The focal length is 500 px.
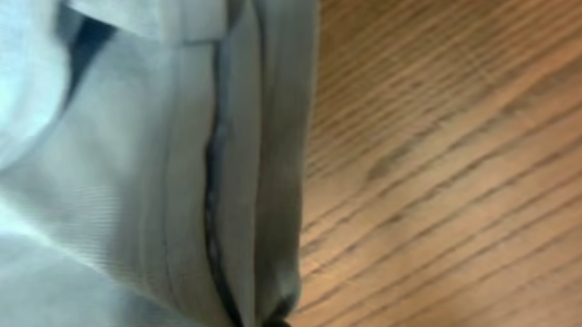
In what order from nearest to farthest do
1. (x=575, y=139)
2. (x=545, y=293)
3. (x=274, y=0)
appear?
(x=274, y=0) < (x=575, y=139) < (x=545, y=293)

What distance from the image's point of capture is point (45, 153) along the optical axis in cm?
15.9

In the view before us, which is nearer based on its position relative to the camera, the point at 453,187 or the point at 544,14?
the point at 544,14

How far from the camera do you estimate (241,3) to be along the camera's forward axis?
139 millimetres

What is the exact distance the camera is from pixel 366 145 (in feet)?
0.527

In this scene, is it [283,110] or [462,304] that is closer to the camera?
[283,110]

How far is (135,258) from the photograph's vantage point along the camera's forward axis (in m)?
0.166

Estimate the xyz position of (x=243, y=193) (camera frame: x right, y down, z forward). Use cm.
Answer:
(-1.5, 0.9, 15.8)

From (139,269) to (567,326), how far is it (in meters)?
0.160

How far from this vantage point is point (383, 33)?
0.144 m

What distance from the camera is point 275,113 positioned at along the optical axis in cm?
15.2

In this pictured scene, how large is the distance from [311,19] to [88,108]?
73 millimetres

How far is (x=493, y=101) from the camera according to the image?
154 millimetres

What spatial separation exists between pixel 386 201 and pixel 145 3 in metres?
0.098

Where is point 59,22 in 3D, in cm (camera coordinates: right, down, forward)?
(-6.7, -4.1, 13.9)

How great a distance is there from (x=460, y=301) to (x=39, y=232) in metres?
0.155

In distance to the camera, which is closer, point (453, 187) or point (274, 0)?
point (274, 0)

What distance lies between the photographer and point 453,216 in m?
0.173

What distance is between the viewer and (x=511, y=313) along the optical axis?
0.634 ft

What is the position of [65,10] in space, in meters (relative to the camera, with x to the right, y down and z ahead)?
(-0.064, -0.044, 0.138)

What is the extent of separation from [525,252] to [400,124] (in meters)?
0.068

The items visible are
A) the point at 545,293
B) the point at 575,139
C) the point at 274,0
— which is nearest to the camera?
the point at 274,0
